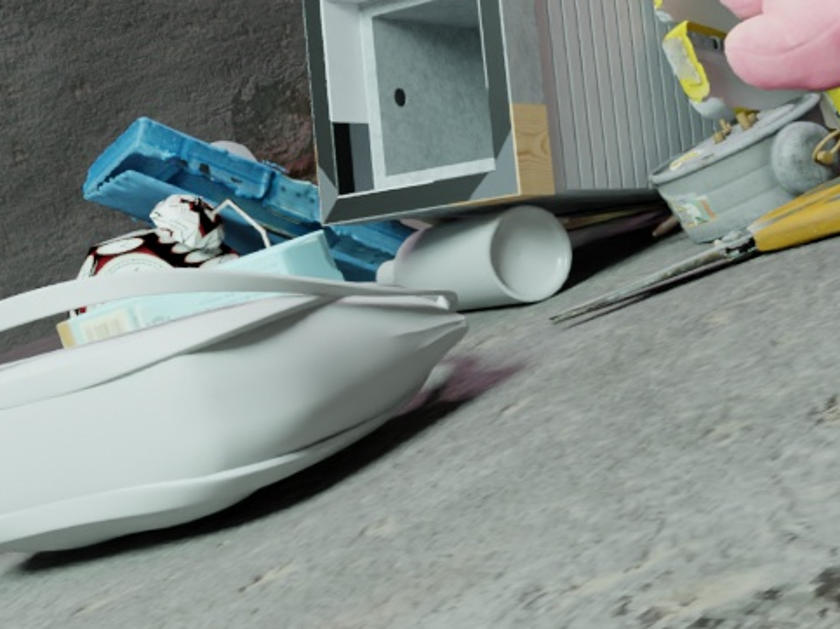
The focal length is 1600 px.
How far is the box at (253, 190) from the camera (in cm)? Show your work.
Edge pixels: (104, 149), (391, 259)
Real size ~ 20.6 cm
Size in pixels = sqrt((391 - 104)**2 + (259 - 149)**2) = 307 px
Distance from the camera = focal length * real size / size in pixels = 1600 * 20.6 / 307 = 107.4 cm
